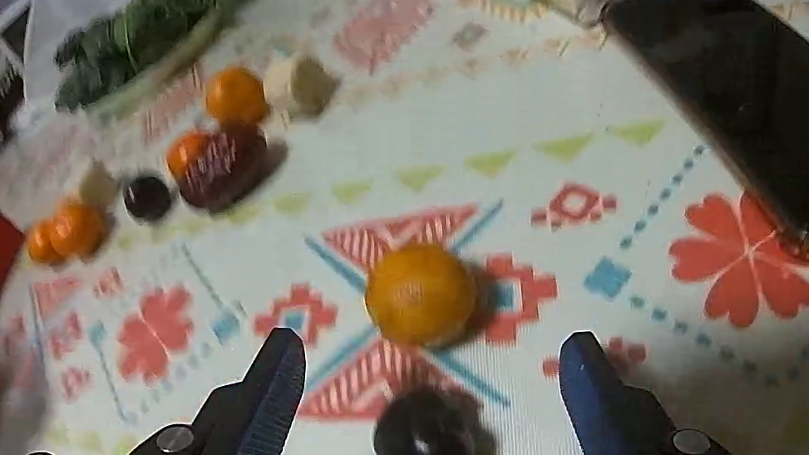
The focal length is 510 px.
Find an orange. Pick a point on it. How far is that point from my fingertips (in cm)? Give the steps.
Where the fingertips would meet: pixel (433, 346), depth ≈ 12.9 cm
Orange: pixel (421, 294), depth ≈ 14.3 cm
Ahead = object depth - fingertip depth = 14.3 - 12.9 = 1.4 cm
Right of the fingertips ≈ -0.4 cm
Down from the fingertips ≈ -1.2 cm
Total distance = √(ahead² + right² + down²) = √(1.4² + (-0.4)² + (-1.2)²) = 1.9 cm
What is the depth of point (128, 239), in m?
0.265
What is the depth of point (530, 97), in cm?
22.1
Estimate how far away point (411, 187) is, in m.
0.210
